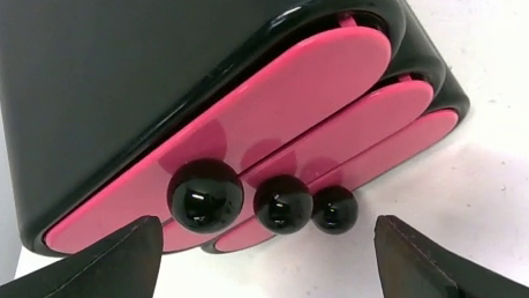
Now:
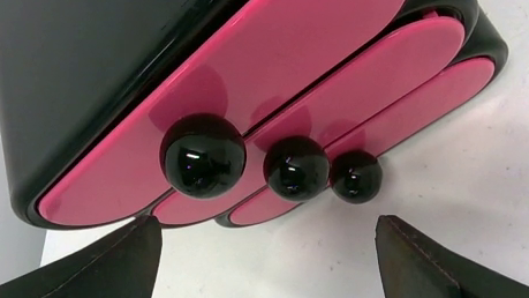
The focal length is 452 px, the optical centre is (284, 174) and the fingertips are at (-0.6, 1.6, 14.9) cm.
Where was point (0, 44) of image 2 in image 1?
[12, 92]
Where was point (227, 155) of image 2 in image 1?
[228, 195]
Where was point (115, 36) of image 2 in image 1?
[132, 92]
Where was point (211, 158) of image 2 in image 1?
[211, 197]
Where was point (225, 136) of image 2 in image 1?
[226, 179]
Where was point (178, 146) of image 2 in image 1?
[184, 187]
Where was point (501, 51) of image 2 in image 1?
[464, 103]
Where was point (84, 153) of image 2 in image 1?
[95, 192]
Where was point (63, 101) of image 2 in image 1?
[78, 144]
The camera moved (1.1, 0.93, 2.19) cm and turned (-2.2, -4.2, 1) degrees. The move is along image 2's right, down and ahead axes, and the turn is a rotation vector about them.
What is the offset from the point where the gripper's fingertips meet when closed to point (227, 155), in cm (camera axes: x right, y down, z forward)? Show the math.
Match in image 1: (228, 195)
Lens distortion: small
Without the rotation = (228, 195) rotated by (2.2, 4.2, -1) degrees = (262, 178)
Shift in x = 262 - 227 = 35 px
Pixels from centre = 262 - 284 = -22 px
Depth = (focal length * move right - pixels from centre * move ahead) / shift = (452 * 1.1 - (-22) * 2.19) / 35 = (497.2 - (-48.18)) / 35 = 545.38 / 35 = 15.6 cm
Right of the camera = (x - centre x) * depth / focal length = (227 - 284) * 15.6 / 452 = -2.0 cm
Down from the camera = (y - centre y) * depth / focal length = (155 - 174) * 15.6 / 452 = -0.7 cm
Offset = (right, down, depth) - fingertips = (-2.0, -0.7, 15.6) - (-0.6, 1.6, 14.9) = (-1.4, -2.3, 0.7) cm
Between the fingers? no
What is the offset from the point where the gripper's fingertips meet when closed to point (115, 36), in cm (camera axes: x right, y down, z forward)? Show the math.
Match in image 1: (132, 92)
Lens distortion: small
Without the rotation = (132, 92) rotated by (2.2, 4.2, -1) degrees = (166, 78)
Shift in x = 166 - 115 = 51 px
Pixels from centre = 166 - 284 = -118 px
Depth = (focal length * move right - pixels from centre * move ahead) / shift = (452 * 1.1 - (-118) * 2.19) / 51 = (497.2 - (-258.42)) / 51 = 755.62 / 51 = 14.8 cm
Right of the camera = (x - centre x) * depth / focal length = (115 - 284) * 14.8 / 452 = -5.5 cm
Down from the camera = (y - centre y) * depth / focal length = (36 - 174) * 14.8 / 452 = -4.5 cm
Offset = (right, down, depth) - fingertips = (-5.5, -4.5, 14.8) - (-0.6, 1.6, 14.9) = (-4.9, -6.1, -0.1) cm
Between the fingers? no
